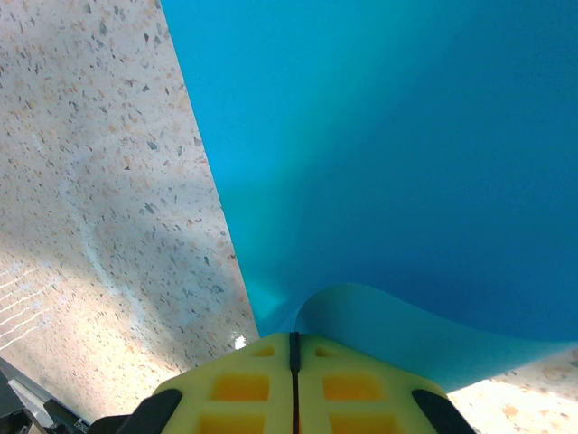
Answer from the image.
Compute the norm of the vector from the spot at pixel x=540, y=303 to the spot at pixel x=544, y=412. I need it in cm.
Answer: Approximately 3.2 centimetres
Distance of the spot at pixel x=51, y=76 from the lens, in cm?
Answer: Approximately 12.7 centimetres
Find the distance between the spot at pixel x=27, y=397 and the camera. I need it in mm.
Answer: Approximately 499 millimetres
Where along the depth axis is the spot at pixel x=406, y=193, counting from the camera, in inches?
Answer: Approximately 2.9 inches
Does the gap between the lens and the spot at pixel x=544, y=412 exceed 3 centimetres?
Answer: Yes
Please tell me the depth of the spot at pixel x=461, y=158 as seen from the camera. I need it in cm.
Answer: Approximately 6.4 centimetres
